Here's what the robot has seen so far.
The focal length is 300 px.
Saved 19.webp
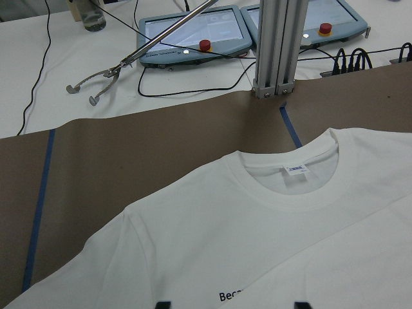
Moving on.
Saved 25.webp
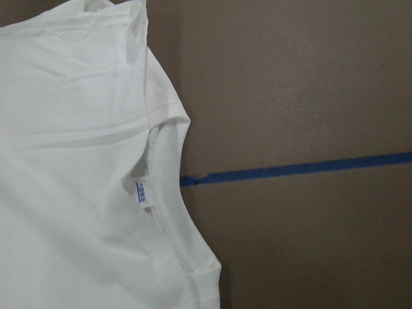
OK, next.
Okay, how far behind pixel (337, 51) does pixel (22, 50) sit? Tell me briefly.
Around 6.0 cm deeper.
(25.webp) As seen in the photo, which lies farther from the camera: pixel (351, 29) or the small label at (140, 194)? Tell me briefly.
Pixel (351, 29) is deeper.
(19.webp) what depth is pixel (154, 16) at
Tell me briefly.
About 95.6 cm.
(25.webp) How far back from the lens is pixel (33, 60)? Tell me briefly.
37.2 cm, roughly.
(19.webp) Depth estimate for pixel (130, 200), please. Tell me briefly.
The camera is 42.7 cm from pixel (130, 200).
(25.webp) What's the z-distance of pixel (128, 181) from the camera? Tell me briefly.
Depth: 29.0 cm.
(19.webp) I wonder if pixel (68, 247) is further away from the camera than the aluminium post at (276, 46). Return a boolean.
false
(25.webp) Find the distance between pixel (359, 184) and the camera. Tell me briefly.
26.5 cm.
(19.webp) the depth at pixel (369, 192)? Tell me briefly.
It's roughly 40.4 cm from the lens.
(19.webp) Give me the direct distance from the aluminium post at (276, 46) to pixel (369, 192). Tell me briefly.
It comes to 25.0 cm.
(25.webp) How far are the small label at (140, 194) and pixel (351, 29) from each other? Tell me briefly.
Roughly 28.8 cm.
